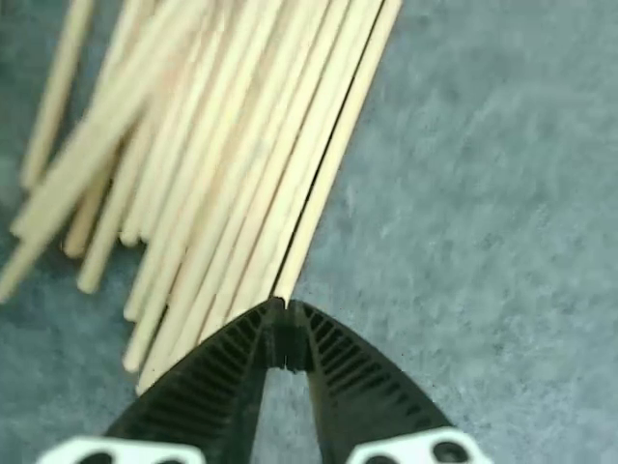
Q1. Is the point at (479, 85) in excess of 220 millimetres from the lens? True or false?
A1. false

Q2. Give me the range from the camera to the point at (141, 223). [millimeters] Write numbers in words.
A2. one hundred fifty millimetres

Q3. Between the point at (479, 85) and the point at (417, 117), how far is it in millimeters? Write numbers in words.
A3. twenty-six millimetres

Q4. closest to cam between the point at (143, 31) and the point at (237, 422)?
A4. the point at (237, 422)

Q5. Give me the depth of the point at (384, 246). [millimeters] Write numbers in words.
A5. one hundred fifty-eight millimetres

Q6. the camera and the point at (417, 117) more than 400 millimetres apart? True or false?
A6. false

Q7. Find out if the point at (333, 86) is farther than 340 millimetres from the camera
True or false?
A7. false

Q8. Could you work out the distance between the point at (141, 223) and the point at (333, 86) in millimeters? Write numbers in words.
A8. eighty-three millimetres

